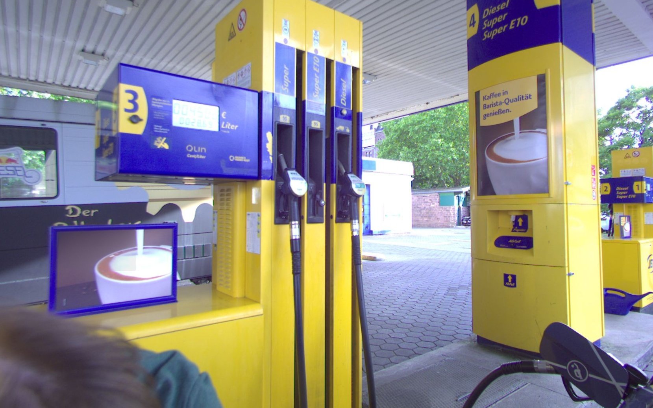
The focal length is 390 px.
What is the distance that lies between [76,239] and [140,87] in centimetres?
393

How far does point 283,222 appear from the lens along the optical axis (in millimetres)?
20945

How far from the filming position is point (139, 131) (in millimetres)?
1363

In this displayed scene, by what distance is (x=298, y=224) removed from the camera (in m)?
20.1

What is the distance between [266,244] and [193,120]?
1652 cm

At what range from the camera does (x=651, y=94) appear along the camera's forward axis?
21601mm

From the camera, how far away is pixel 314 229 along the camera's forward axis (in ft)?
35.0

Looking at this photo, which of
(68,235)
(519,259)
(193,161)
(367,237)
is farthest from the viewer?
(367,237)

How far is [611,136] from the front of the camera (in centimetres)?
2527

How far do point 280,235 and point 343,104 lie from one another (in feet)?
63.1

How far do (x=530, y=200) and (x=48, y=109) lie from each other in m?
5.16

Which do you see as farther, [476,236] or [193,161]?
[476,236]

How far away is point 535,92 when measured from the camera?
130 inches

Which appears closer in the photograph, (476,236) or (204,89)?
(204,89)

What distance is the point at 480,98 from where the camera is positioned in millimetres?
3724

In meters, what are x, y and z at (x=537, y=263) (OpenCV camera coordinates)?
(6.01, 1.62, 11.02)

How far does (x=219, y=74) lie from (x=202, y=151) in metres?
0.28

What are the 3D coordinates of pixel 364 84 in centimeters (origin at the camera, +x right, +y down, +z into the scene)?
(20, -59, 198)

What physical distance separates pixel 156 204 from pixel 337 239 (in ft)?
20.8

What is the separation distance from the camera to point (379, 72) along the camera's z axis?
179 cm

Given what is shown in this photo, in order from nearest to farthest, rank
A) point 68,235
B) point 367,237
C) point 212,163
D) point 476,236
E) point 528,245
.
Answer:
1. point 212,163
2. point 476,236
3. point 68,235
4. point 528,245
5. point 367,237

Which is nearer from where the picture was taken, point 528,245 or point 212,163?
point 212,163

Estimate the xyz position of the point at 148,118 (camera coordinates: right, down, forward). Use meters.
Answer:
(-0.59, -0.27, 1.30)
